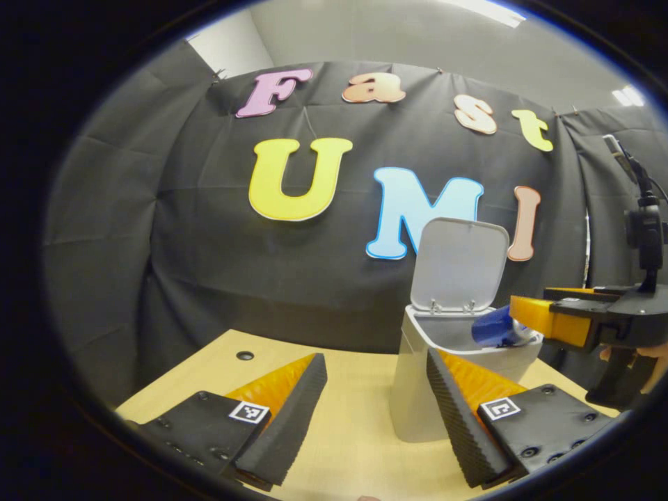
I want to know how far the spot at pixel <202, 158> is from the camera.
Approximately 78.0cm.
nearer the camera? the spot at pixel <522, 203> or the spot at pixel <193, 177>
The spot at pixel <522, 203>.
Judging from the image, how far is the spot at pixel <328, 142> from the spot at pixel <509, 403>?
Approximately 81.7cm.
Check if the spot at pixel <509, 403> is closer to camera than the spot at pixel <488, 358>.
Yep.
